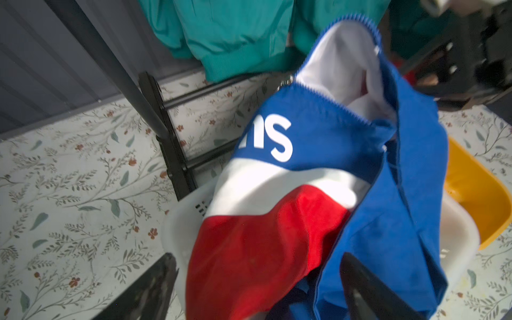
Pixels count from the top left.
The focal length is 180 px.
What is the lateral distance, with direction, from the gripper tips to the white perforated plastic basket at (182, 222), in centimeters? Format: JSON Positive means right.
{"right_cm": -9.8}

